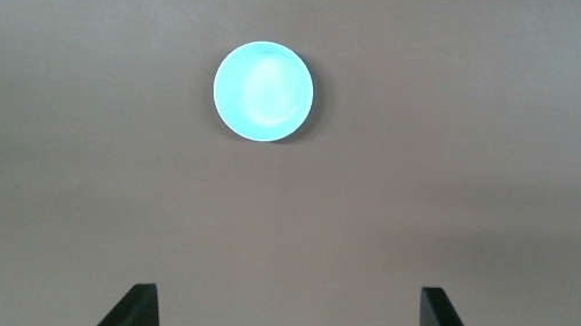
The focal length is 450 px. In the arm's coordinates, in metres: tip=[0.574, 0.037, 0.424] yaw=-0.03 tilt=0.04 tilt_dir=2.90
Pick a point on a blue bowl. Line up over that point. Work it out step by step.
Blue bowl: at (262, 80)
Where the gripper would land: (322, 144)
Error right in the picture ≈ -0.076 m
Error up in the picture ≈ 0.085 m
Picture right, in the arm's axes = (cos(yaw), sin(yaw)) = (cos(-0.03), sin(-0.03)) = (1.000, -0.030)
Picture up, in the arm's axes = (-sin(yaw), cos(yaw)) = (0.030, 1.000)
Move = error right * picture right + error up * picture up = -0.076 * (1.000, -0.030) + 0.085 * (0.030, 1.000) = (-0.073, 0.087) m
New position = tip + move = (0.574, 0.037) + (-0.073, 0.087) = (0.501, 0.124) m
Distance to move = sqrt((-0.073)^2 + 0.087^2) = 0.114 m
Lined up to begin with (within 0.02 m)? 0.114 >= 0.02, so no
